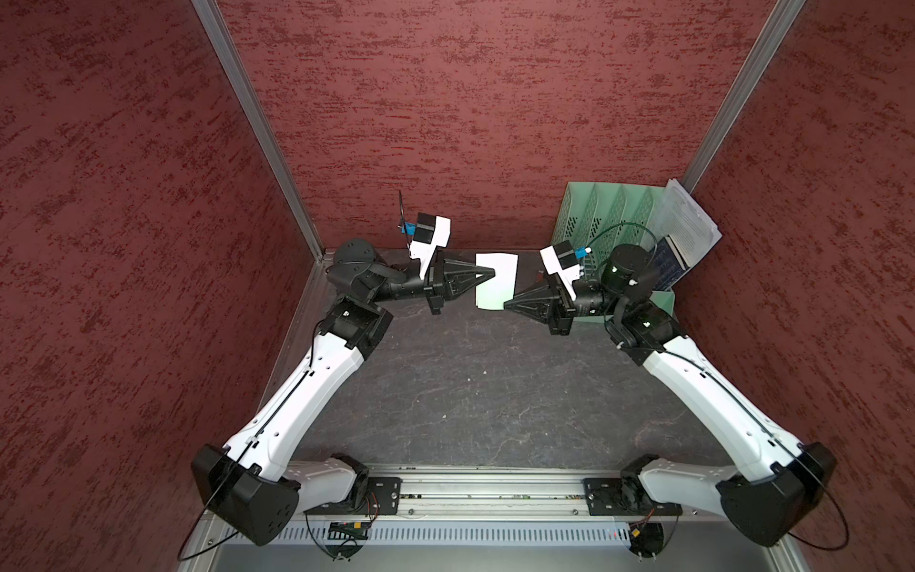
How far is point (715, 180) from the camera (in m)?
0.948
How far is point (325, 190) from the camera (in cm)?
108.2
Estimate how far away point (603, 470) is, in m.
0.802
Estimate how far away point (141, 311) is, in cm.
58.8
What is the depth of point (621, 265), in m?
0.494
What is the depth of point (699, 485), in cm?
51.6
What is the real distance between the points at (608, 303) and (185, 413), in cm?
82.6
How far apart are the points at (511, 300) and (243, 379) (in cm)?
72.9
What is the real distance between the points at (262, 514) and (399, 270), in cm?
33.8
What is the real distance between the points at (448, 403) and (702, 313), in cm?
76.2
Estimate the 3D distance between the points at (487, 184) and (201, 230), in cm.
72.9
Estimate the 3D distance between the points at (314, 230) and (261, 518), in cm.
96.3
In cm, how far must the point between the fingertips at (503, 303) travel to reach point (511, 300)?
1.5
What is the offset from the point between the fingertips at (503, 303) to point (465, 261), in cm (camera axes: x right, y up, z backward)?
-6.3, 6.7, 5.1
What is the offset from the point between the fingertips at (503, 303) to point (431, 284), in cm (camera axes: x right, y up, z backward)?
-11.2, 3.3, 8.6
